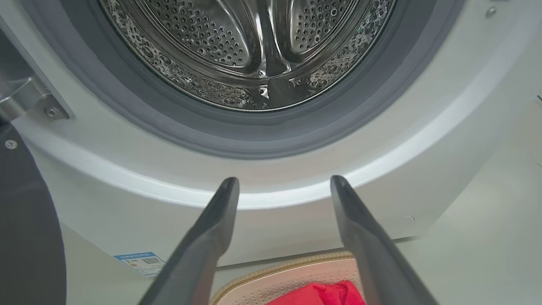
In this image, the depth of the point at column 50, row 179 is roughly 24.9 cm.
The estimated depth of the point at column 66, row 6 from the camera is 17.5 cm.
The distance from the camera to the point at column 84, row 295 is 40.4 cm.
Checking the point at column 187, row 190 against the point at column 42, row 23, the one with less depth is the point at column 42, row 23.
When the point at column 536, row 22 and the point at column 426, row 112 are compared by camera distance, the farther is the point at column 426, row 112.
Measured point to point, the point at column 50, row 179 and the point at column 66, row 6 are 17.4 cm apart.
The point at column 42, row 23 lies at a distance from the point at column 426, row 112 of about 33.8 cm.
